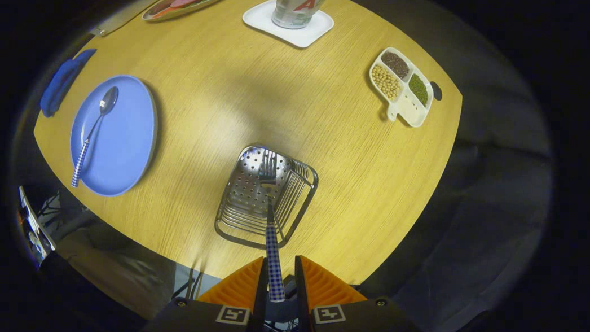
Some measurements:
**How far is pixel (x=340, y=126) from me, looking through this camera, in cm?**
26.9 centimeters

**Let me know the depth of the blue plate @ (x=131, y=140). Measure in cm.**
19.2 centimeters

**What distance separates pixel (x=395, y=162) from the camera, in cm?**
30.3 centimeters

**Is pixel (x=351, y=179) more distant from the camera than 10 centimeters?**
yes

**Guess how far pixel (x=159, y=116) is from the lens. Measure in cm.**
20.5 centimeters

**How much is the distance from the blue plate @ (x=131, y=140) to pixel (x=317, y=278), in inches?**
12.0 inches

